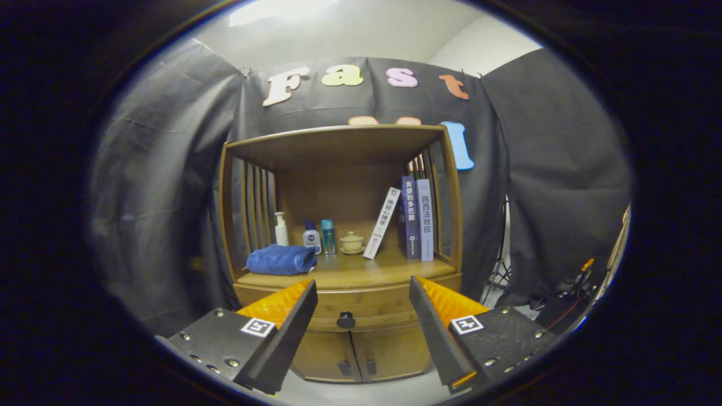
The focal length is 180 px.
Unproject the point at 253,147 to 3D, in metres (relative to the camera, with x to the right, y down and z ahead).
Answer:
(-0.280, -0.181, 0.375)

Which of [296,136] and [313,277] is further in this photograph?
[313,277]

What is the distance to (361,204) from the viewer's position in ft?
2.339

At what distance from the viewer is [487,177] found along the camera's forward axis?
0.822 metres

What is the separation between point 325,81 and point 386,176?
792mm

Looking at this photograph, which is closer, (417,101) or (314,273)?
(314,273)

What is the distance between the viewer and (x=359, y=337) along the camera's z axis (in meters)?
0.343

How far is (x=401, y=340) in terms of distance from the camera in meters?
0.343

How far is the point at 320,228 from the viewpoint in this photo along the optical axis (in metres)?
0.689

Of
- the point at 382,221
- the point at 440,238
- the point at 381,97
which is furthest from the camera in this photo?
the point at 381,97

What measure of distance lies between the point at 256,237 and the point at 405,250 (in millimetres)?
455

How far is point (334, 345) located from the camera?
0.339 meters

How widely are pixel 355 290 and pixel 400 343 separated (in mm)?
227

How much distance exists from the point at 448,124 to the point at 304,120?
29.52 inches

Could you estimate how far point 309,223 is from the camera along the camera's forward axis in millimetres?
630

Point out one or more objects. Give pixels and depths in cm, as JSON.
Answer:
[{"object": "drawer", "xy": [372, 307], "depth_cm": 34.5}, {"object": "tripod leg", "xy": [498, 263], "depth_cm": 99.5}, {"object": "folded blue towel", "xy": [281, 260], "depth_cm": 40.4}, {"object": "slim teal bottle", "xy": [328, 236], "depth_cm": 61.6}, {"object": "white pump bottle", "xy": [281, 229], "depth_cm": 58.6}, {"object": "saucer", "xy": [353, 252], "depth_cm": 60.3}]

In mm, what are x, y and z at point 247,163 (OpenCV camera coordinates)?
(-353, -162, 454)

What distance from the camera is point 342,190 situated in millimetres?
707
